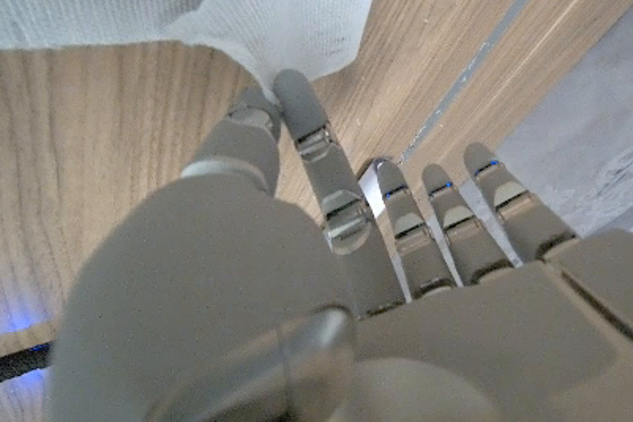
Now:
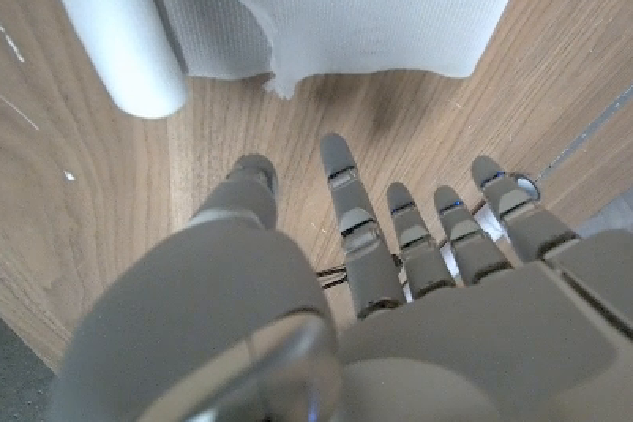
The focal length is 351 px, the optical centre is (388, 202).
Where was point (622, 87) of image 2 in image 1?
[466, 60]
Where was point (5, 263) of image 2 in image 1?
out of view
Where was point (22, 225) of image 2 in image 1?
out of view
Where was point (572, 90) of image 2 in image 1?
[415, 66]
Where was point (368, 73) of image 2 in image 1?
[111, 54]
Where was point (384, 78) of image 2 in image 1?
[145, 60]
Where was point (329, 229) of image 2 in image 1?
hidden
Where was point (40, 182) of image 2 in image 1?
out of view
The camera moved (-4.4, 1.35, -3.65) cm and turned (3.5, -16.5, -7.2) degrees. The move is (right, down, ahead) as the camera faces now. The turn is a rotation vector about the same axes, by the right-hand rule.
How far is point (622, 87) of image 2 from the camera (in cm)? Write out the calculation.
Match in image 1: (466, 60)
Lens distortion: small, but non-square pixels can throw off triangulation
Estimated depth ≈ 30.7 cm
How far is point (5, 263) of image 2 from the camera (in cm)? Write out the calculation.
Match in image 1: out of view, so can't triangulate
Estimated depth ≈ 20.5 cm
